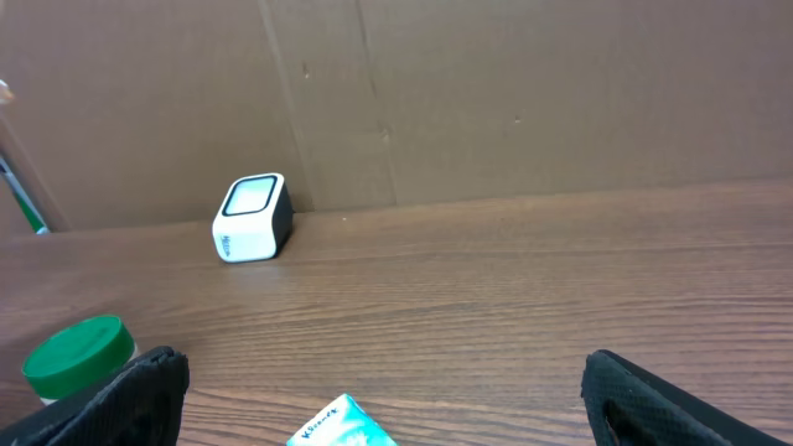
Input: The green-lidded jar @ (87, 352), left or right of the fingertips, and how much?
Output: Left: 0.23 m.
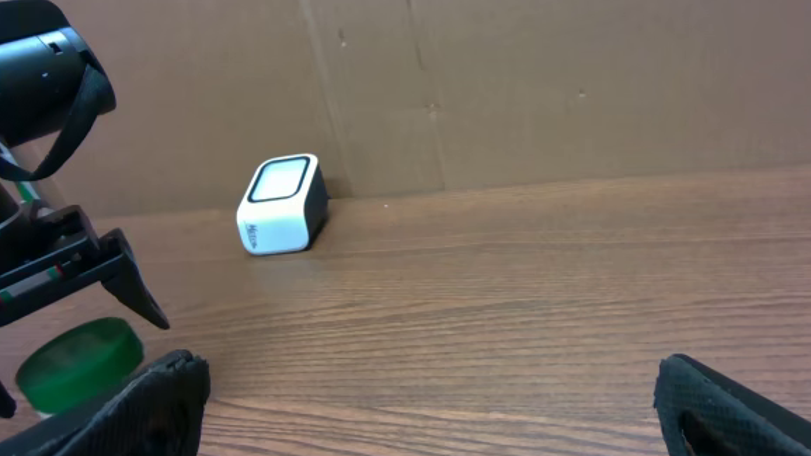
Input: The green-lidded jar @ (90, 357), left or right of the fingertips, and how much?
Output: Left: 0.23 m.
